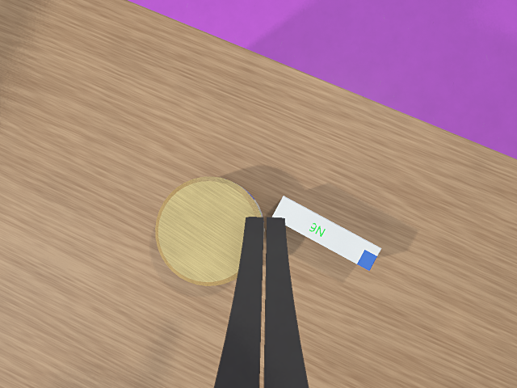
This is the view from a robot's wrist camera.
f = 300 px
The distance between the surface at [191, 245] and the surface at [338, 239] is 4.4 in.
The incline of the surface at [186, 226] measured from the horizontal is 0 degrees.
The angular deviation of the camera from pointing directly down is 4 degrees.
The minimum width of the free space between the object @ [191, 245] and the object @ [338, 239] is 0.3 in.
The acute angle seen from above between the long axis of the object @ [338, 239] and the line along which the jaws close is 27 degrees.
